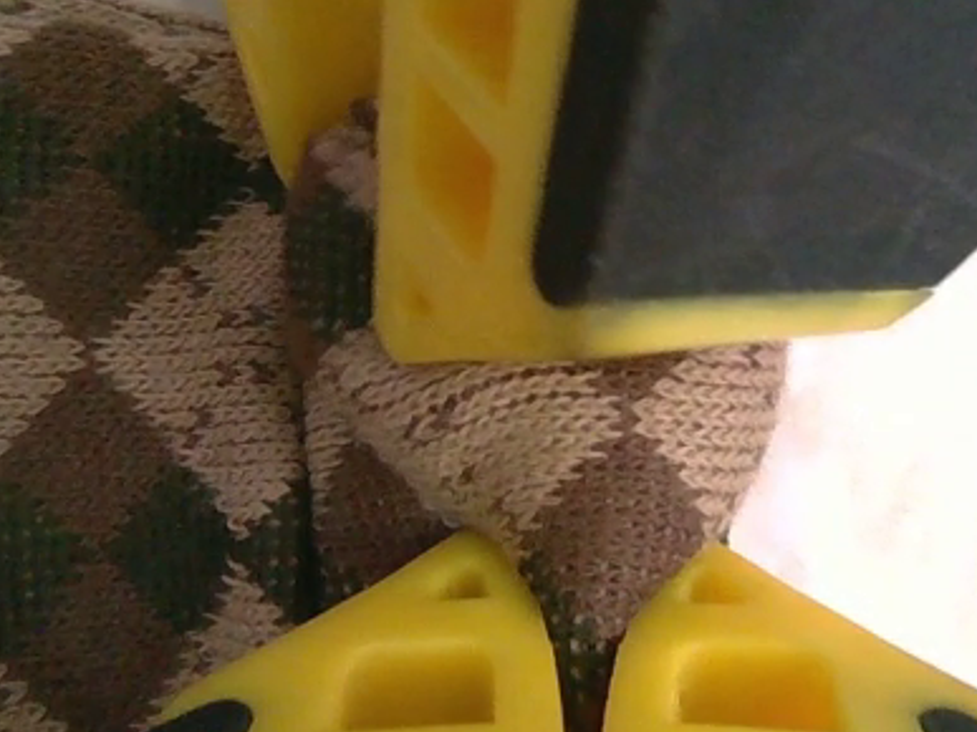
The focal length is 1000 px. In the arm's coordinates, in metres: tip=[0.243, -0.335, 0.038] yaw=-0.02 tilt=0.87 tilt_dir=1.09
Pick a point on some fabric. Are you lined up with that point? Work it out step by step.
Fabric: at (71, 483)
Spot straight below the gripper: (503, 591)
Offset right in the image ~ -0.045 m
Offset up in the image ~ 0.010 m
Image right, in the arm's axes = (cos(yaw), sin(yaw)) = (cos(-0.02), sin(-0.02)) = (1.000, -0.020)
Image up, in the arm's axes = (-sin(yaw), cos(yaw)) = (0.020, 1.000)
Move = offset right * image right + offset up * image up = -0.045 * (1.000, -0.020) + 0.010 * (0.020, 1.000) = (-0.045, 0.011) m
New position = tip + move = (0.243, -0.335) + (-0.045, 0.011) = (0.198, -0.324) m
Distance to move = sqrt((-0.045)**2 + 0.011**2) = 0.046 m
Lined up (within 0.02 m)? 0.046 >= 0.02, so no
